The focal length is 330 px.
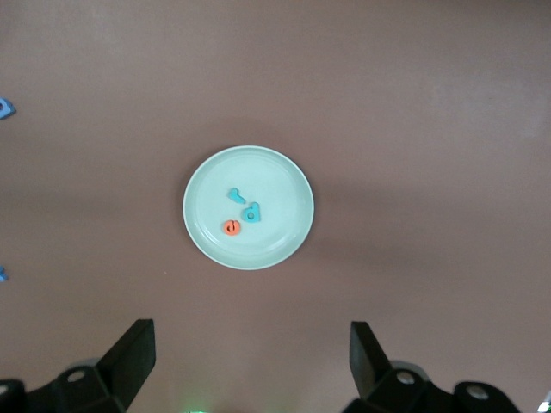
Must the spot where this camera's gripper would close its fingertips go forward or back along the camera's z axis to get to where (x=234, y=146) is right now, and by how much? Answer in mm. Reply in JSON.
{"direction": "forward", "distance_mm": 339}

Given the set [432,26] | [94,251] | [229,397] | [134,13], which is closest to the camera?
[134,13]

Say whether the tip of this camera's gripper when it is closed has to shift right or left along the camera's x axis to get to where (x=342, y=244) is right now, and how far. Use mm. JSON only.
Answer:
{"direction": "right", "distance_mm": 120}

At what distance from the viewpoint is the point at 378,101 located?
49.9cm

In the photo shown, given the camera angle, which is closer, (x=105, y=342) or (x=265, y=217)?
(x=265, y=217)

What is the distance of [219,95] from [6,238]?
0.405m

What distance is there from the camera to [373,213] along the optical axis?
0.551 m

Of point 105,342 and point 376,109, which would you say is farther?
point 105,342

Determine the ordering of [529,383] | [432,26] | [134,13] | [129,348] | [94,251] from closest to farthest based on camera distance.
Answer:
1. [129,348]
2. [134,13]
3. [432,26]
4. [94,251]
5. [529,383]

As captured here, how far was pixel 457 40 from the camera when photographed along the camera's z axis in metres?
0.482

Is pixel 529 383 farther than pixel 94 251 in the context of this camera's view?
Yes

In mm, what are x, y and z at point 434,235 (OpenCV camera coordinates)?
(270, 47, 571)

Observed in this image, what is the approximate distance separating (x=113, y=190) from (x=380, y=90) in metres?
0.432

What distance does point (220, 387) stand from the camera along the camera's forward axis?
2.077 ft

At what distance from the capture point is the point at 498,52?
491 millimetres

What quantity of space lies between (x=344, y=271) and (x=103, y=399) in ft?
1.705

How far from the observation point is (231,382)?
0.631 meters

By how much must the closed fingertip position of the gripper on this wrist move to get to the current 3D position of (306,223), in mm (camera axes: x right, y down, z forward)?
(57, -36, 361)

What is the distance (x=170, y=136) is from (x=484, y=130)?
0.488 meters

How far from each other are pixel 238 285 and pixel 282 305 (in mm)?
87

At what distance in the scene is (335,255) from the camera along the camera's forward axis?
56.9 cm

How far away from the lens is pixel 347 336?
0.619 meters

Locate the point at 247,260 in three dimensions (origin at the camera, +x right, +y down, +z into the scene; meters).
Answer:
(-0.049, 0.086, 0.545)

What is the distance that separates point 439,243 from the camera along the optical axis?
0.577m

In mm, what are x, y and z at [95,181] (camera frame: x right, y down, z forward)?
(-277, -41, 504)

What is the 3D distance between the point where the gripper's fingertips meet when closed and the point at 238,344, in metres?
0.487

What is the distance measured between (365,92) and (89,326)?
1.973 feet
